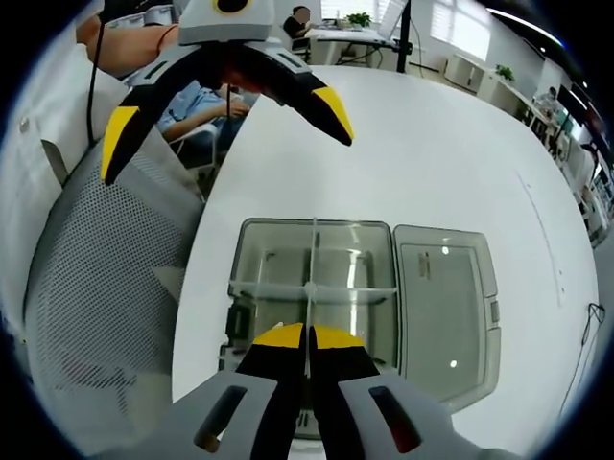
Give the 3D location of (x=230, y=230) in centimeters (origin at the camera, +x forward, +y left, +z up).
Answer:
(20.7, 8.2, 0.5)

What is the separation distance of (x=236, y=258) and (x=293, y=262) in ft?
0.194

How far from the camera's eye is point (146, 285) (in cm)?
16.2

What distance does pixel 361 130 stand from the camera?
279 mm

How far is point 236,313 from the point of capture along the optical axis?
0.420ft

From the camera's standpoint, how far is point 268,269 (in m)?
0.183

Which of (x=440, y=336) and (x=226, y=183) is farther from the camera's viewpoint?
(x=226, y=183)

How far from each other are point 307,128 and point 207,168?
72.5 cm

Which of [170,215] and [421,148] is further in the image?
[421,148]

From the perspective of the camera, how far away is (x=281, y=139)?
276mm

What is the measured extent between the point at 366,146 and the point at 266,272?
21.5cm

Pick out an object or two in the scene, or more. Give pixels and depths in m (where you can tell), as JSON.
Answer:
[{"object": "mesh chair", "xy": [106, 287]}, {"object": "thin clear divider", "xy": [313, 252]}, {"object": "box", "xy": [256, 262], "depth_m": 0.178}]

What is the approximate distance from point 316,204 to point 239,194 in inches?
3.67

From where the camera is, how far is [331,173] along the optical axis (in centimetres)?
23.5

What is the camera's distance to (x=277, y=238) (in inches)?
6.61

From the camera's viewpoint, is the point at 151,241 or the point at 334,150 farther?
the point at 334,150

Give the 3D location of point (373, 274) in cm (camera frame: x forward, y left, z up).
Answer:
(17.0, -5.8, -3.5)

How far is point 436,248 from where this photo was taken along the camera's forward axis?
0.505 ft
